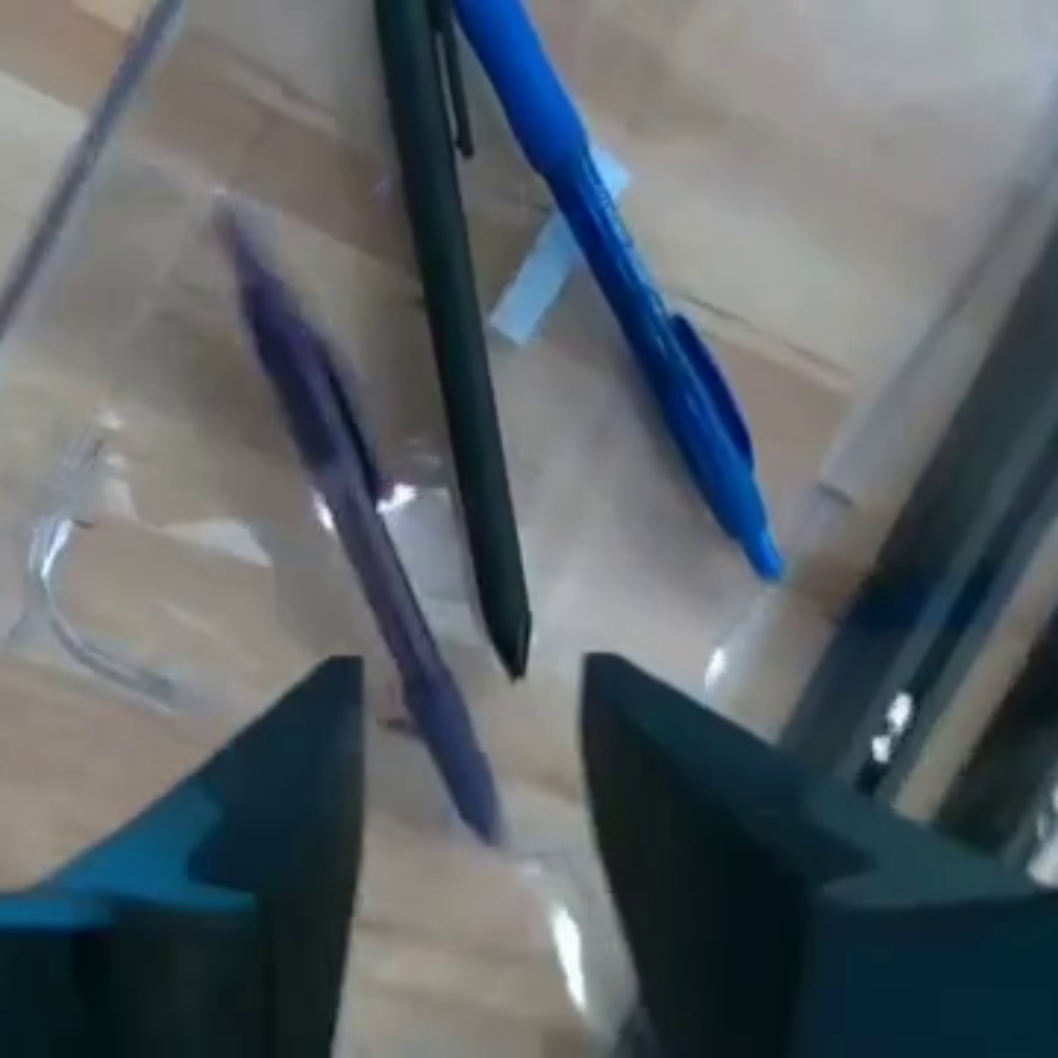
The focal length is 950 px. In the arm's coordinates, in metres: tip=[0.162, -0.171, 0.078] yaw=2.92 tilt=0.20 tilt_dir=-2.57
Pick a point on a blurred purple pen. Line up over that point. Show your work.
Blurred purple pen: pixel (351, 530)
Spot straight below the gripper: (380, 523)
Gap right in the image ≈ -0.006 m
Gap up in the image ≈ -0.001 m
Image right, in the arm's axes = (cos(yaw), sin(yaw)) = (cos(2.92), sin(2.92)) = (-0.976, 0.220)
Image up, in the arm's axes = (-sin(yaw), cos(yaw)) = (-0.220, -0.976)
Move = gap right · image right + gap up · image up = -0.006 · (-0.976, 0.220) + (-0.001) · (-0.220, -0.976) = (0.006, 0.000) m
Target = tip + move = (0.162, -0.171) + (0.006, 0.000) = (0.168, -0.171) m
Distance to move = √(0.006² + 0.000²) = 0.006 m
Already lined up (within 0.02 m)? 0.006 < 0.02, so yes
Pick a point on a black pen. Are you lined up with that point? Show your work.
Black pen: pixel (448, 351)
Spot straight below the gripper: (380, 523)
Gap right in the image ≈ 0.012 m
Gap up in the image ≈ 0.036 m
Image right, in the arm's axes = (cos(yaw), sin(yaw)) = (cos(2.92), sin(2.92)) = (-0.976, 0.220)
Image up, in the arm's axes = (-sin(yaw), cos(yaw)) = (-0.220, -0.976)
Move = gap right · image right + gap up · image up = 0.012 · (-0.976, 0.220) + 0.036 · (-0.220, -0.976) = (-0.020, -0.032) m
Target = tip + move = (0.162, -0.171) + (-0.020, -0.032) = (0.142, -0.203) m
Distance to move = √((-0.020)² + (-0.032)²) = 0.038 m
Lined up (within 0.02 m)? 0.038 ≥ 0.02, so no
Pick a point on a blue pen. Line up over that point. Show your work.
Blue pen: pixel (630, 295)
Spot straight below the gripper: (380, 523)
Gap right in the image ≈ 0.049 m
Gap up in the image ≈ 0.047 m
Image right, in the arm's axes = (cos(yaw), sin(yaw)) = (cos(2.92), sin(2.92)) = (-0.976, 0.220)
Image up, in the arm's axes = (-sin(yaw), cos(yaw)) = (-0.220, -0.976)
Move = gap right · image right + gap up · image up = 0.049 · (-0.976, 0.220) + 0.047 · (-0.220, -0.976) = (-0.058, -0.035) m
Target = tip + move = (0.162, -0.171) + (-0.058, -0.035) = (0.104, -0.206) m
Distance to move = √((-0.058)² + (-0.035)²) = 0.068 m
Already lined up (within 0.02 m)? 0.068 ≥ 0.02, so no
